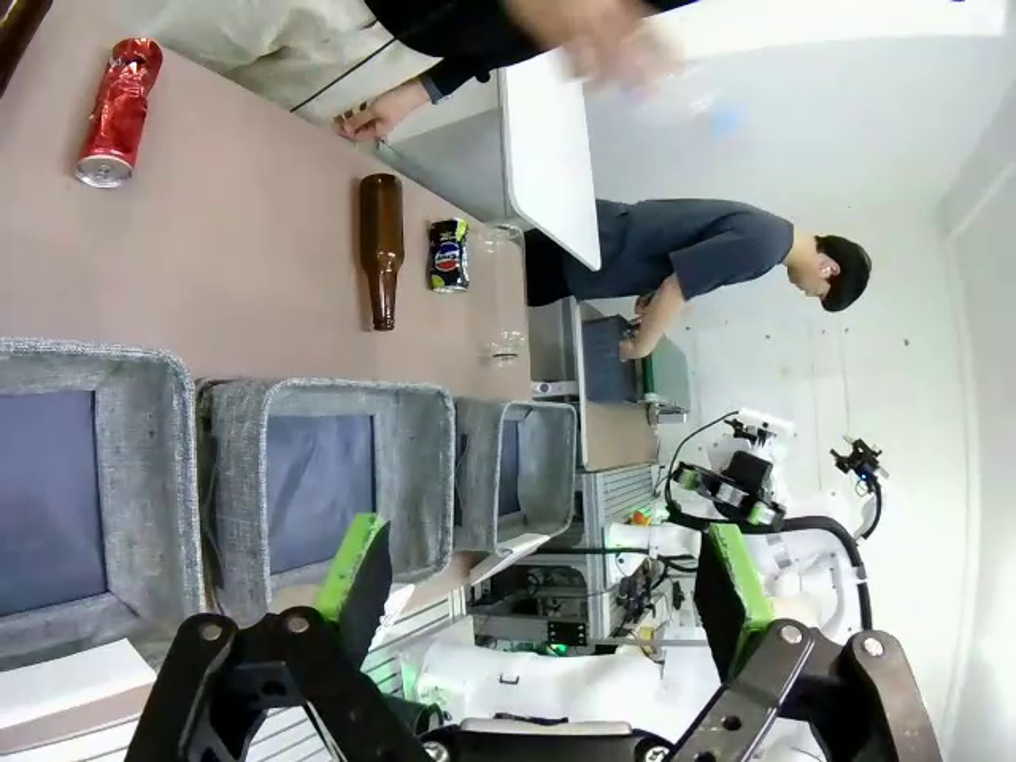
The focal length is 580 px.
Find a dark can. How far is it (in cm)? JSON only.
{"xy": [450, 254], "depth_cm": 81.2}
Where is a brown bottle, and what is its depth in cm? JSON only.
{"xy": [383, 253], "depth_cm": 66.5}
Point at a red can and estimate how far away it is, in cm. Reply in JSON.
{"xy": [111, 146], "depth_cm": 33.9}
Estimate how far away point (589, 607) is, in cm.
196.3
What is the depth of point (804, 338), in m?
3.064
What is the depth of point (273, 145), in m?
0.555
